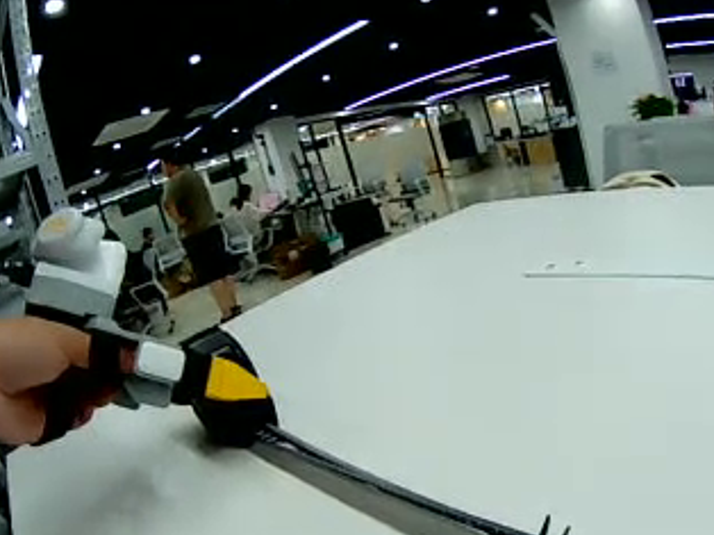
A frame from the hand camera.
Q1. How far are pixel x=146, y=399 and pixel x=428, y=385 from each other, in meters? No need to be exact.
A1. 0.21

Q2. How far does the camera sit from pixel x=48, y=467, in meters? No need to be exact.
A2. 0.41

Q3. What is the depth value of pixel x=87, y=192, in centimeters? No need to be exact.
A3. 555

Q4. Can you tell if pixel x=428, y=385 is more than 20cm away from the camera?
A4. Yes.

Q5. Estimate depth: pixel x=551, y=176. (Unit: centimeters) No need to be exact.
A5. 527

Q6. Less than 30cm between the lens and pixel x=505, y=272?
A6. No.

